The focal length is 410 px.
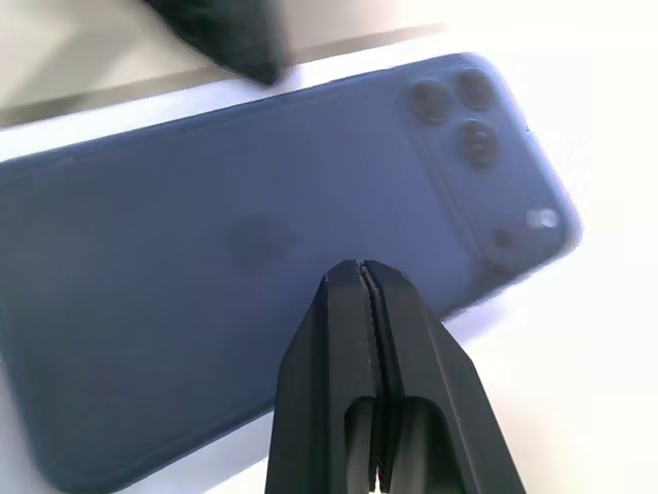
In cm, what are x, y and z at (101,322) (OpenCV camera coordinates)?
(-4.6, 1.6, 8.3)

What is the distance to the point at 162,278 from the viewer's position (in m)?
0.088

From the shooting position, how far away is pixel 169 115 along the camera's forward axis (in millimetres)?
102

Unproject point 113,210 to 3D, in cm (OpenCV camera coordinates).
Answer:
(-4.7, -0.8, 9.0)

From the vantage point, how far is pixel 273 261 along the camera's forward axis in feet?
0.317

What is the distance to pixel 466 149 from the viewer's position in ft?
0.423

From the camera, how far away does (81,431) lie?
3.05 inches

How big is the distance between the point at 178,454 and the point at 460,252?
8.9cm

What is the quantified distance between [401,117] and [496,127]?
38 mm

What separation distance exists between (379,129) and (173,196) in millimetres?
60

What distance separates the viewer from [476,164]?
0.426 ft

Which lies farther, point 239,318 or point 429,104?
point 429,104

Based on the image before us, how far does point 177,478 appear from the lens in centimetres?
8.2

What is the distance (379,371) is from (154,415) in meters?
0.049

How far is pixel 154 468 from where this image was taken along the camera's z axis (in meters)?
0.080

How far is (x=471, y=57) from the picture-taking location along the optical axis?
0.454 ft

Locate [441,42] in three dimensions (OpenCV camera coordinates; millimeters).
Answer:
(45, -77, 153)

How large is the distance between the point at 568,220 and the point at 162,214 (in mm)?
129

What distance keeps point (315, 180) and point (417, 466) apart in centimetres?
7.0

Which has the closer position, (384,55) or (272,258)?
(272,258)
